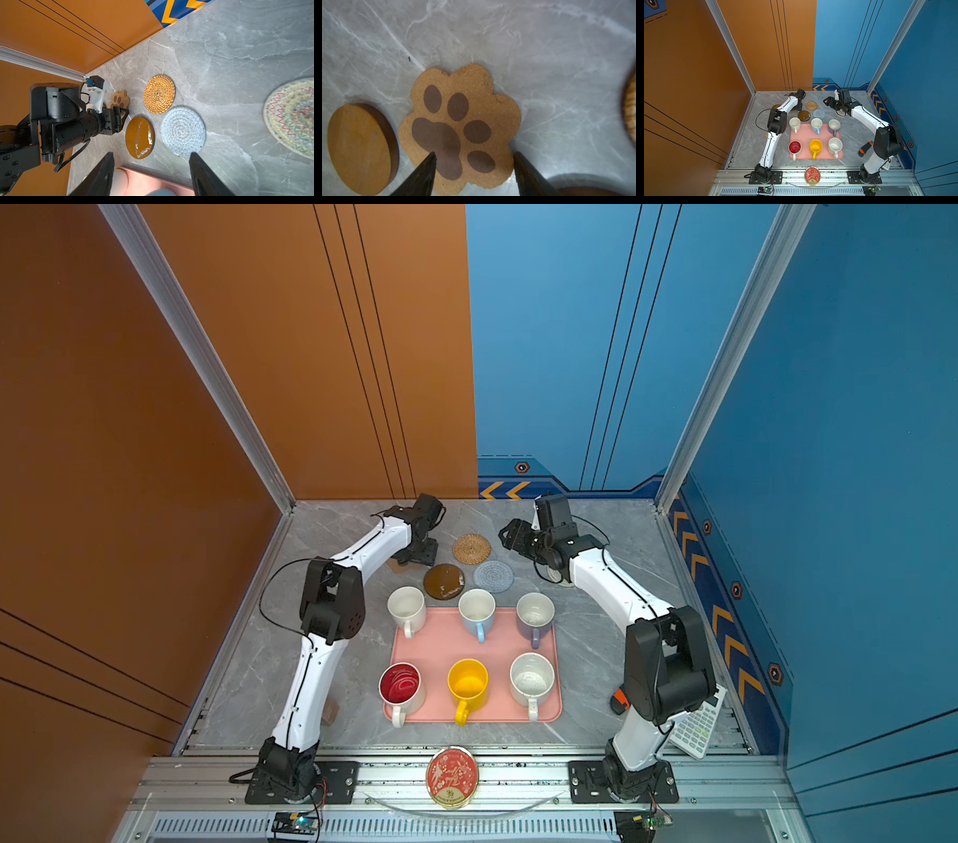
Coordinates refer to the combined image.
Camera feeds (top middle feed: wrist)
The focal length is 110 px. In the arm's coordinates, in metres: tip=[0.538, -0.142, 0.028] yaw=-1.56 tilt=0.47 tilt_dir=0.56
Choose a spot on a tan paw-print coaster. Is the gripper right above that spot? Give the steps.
Tan paw-print coaster: pixel (459, 125)
Spot straight below the gripper: (476, 154)
Offset right in the image: about -0.016 m
Offset up in the image: about 0.025 m
Image right, in the arm's axes = (cos(yaw), sin(yaw)) = (cos(-1.56), sin(-1.56)) = (0.011, -1.000)
Image up, in the arm's axes = (-sin(yaw), cos(yaw)) = (1.000, 0.011)
Move = offset right * image right + offset up * image up = -0.016 * (0.011, -1.000) + 0.025 * (1.000, 0.011) = (0.025, 0.016) m
Target = tip + move = (0.538, -0.142) + (0.025, 0.016) = (0.563, -0.126) m
Length of the move = sqrt(0.025^2 + 0.016^2) = 0.030 m
Lined up (within 0.02 m)? 0.030 >= 0.02, so no
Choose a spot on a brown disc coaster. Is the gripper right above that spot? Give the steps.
Brown disc coaster: pixel (359, 149)
Spot straight below the gripper: (476, 154)
Offset right in the image: about -0.144 m
Offset up in the image: about -0.010 m (as if seen from straight overhead; perspective puts the point's pixel above the landing spot)
Image right, in the arm's axes = (cos(yaw), sin(yaw)) = (cos(-1.56), sin(-1.56)) = (0.011, -1.000)
Image up, in the arm's axes = (-sin(yaw), cos(yaw)) = (1.000, 0.011)
Move = offset right * image right + offset up * image up = -0.144 * (0.011, -1.000) + (-0.010) * (1.000, 0.011) = (-0.012, 0.144) m
Target = tip + move = (0.538, -0.142) + (-0.012, 0.144) = (0.526, 0.002) m
Length of the move = sqrt((-0.012)^2 + 0.144^2) = 0.144 m
Lined up (within 0.02 m)? 0.144 >= 0.02, so no
